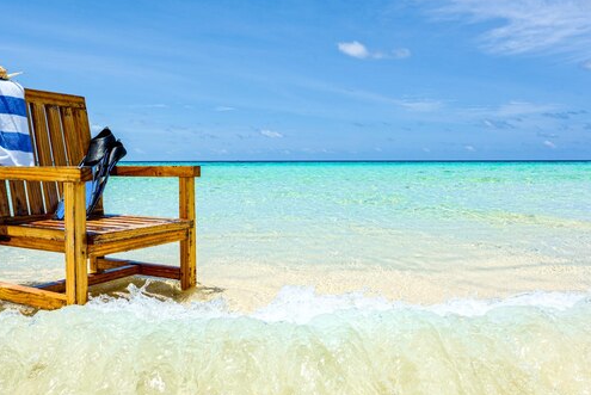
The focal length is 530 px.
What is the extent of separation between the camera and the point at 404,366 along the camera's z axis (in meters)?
2.18

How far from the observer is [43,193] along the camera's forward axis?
144 inches

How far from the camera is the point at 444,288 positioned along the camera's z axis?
390 centimetres

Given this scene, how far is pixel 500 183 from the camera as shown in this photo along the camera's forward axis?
1923 cm

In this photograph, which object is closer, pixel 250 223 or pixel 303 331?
pixel 303 331

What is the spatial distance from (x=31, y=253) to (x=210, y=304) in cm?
276

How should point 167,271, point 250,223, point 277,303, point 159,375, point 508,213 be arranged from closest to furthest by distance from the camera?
point 159,375 → point 277,303 → point 167,271 → point 250,223 → point 508,213

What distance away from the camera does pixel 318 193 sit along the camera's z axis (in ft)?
43.5

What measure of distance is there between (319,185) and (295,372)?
50.8ft

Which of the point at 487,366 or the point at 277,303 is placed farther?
the point at 277,303

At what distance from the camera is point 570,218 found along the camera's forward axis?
25.6 feet

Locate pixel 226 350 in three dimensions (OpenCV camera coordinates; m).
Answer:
(-0.29, 0.63, 2.22)

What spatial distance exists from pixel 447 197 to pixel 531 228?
5.19 metres

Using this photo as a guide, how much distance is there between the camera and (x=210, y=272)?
14.1 feet

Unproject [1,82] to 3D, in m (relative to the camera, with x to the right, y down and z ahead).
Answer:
(-1.91, -0.74, 3.40)

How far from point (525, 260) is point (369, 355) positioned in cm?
313

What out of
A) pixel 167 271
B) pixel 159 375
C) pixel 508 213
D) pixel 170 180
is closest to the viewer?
pixel 159 375

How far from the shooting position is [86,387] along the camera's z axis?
2.04 meters

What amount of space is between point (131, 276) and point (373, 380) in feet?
8.12

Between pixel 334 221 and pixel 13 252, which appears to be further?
pixel 334 221

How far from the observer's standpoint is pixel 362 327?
2464 mm

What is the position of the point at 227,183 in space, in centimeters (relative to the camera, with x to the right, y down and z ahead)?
(-242, -51, 1894)

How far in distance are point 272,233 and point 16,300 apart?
11.1 ft
